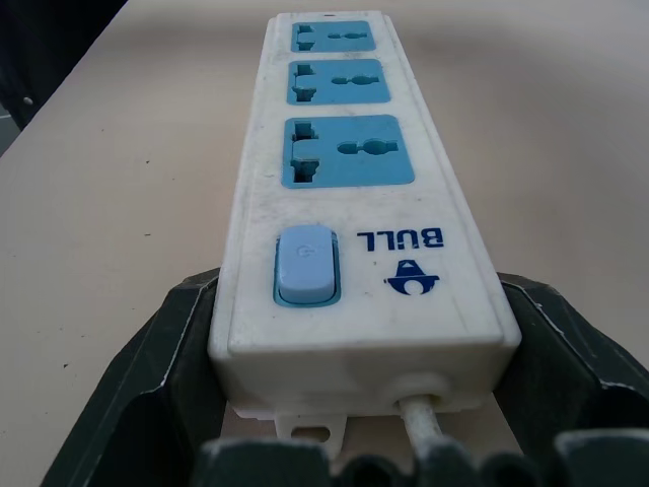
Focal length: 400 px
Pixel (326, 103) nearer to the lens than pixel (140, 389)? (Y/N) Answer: N
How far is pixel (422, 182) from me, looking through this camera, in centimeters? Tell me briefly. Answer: About 9.4 centimeters.
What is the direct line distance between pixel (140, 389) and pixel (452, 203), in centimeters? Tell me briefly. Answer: About 7.0 centimeters.
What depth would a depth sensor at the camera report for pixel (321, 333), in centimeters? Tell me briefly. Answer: Estimated at 6.8 centimeters.
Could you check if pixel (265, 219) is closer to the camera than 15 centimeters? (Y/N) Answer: Y
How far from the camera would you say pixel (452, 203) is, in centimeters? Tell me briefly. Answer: 8.8 centimeters or so.
